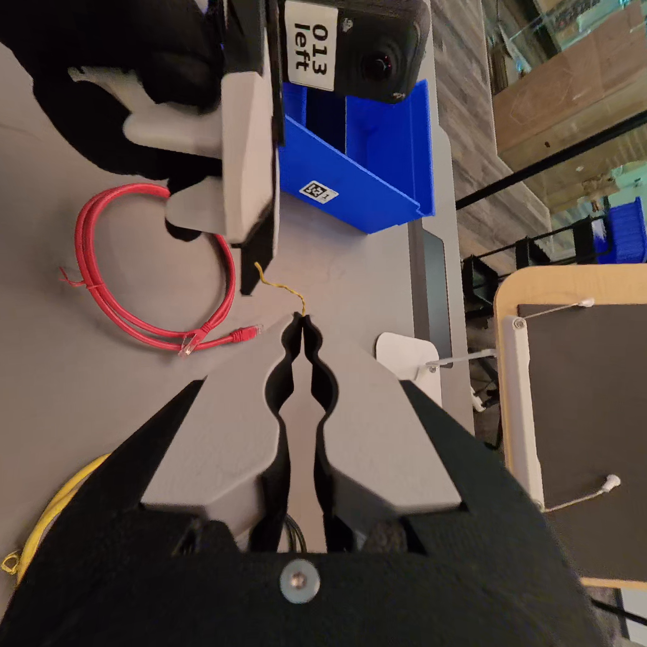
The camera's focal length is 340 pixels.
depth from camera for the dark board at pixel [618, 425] 37.1 centimeters
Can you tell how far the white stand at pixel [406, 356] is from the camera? 53.6 centimeters
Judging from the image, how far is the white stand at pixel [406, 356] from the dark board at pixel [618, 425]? 25.4 centimeters
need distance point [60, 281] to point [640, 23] 378.7 centimeters
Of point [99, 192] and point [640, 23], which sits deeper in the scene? point [640, 23]
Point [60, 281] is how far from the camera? 25.2 centimeters
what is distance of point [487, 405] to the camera 190.7 centimeters
